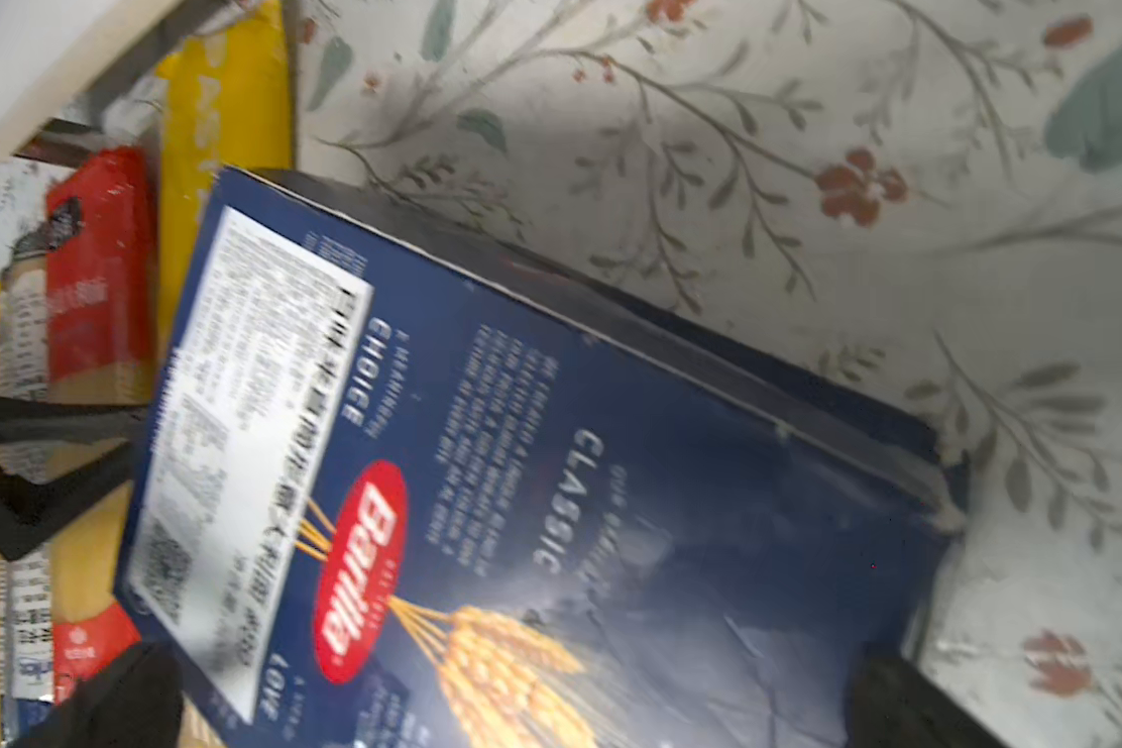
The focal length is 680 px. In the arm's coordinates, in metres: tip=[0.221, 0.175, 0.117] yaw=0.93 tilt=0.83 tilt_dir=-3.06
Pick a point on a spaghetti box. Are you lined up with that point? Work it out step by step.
Spaghetti box: at (522, 547)
Where the gripper would land if lowered straight down: (619, 611)
Error right in the image: about -0.020 m
Error up in the image: about 0.009 m
Image right, in the arm's axes = (cos(yaw), sin(yaw)) = (cos(0.93), sin(0.93)) = (0.598, 0.802)
Image up, in the arm's axes = (-sin(yaw), cos(yaw)) = (-0.802, 0.598)
Move = error right * image right + error up * image up = -0.020 * (0.598, 0.802) + 0.009 * (-0.802, 0.598) = (-0.019, -0.011) m
Goal = tip + move = (0.221, 0.175) + (-0.019, -0.011) = (0.202, 0.164) m
Length of the move = sqrt((-0.019)^2 + (-0.011)^2) = 0.022 m
Lined up (within 0.02 m)? 0.022 >= 0.02, so no
